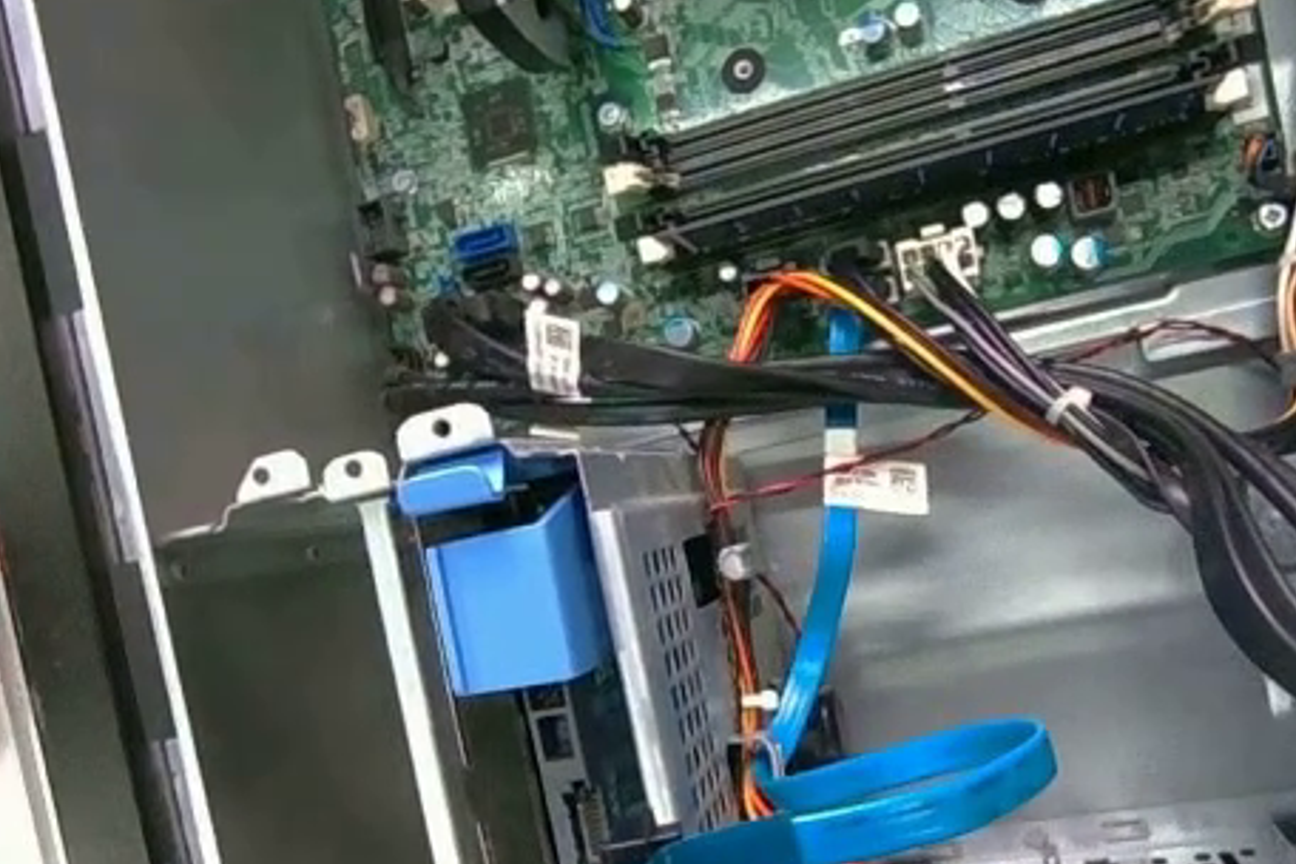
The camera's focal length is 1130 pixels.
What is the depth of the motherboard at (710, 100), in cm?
30.3
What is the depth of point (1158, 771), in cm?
31.0
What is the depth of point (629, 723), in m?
0.199
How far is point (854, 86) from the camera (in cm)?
29.4
